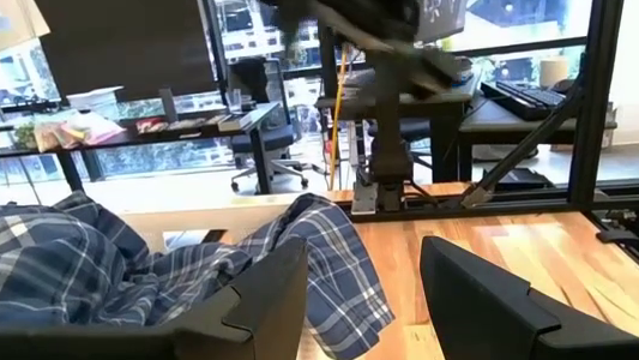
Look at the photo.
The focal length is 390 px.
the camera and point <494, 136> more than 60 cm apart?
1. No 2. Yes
2

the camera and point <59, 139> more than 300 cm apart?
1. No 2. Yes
1

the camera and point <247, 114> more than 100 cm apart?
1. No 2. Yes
2

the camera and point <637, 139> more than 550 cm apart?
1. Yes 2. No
2

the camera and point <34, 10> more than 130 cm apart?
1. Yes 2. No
1

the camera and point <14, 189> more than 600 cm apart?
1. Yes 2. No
2

